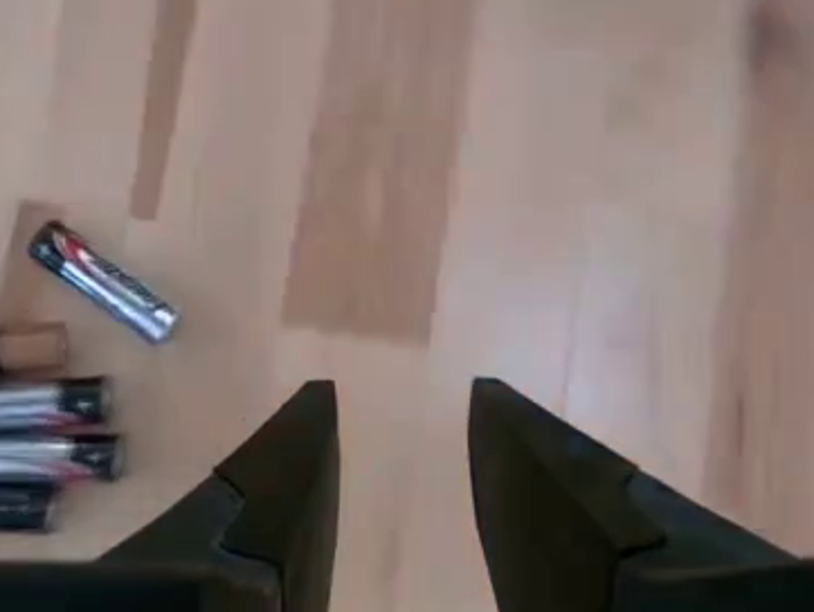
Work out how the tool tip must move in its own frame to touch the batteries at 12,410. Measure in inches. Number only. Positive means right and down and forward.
(-4.1, 2.0, 3.6)
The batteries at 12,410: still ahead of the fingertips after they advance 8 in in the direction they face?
No
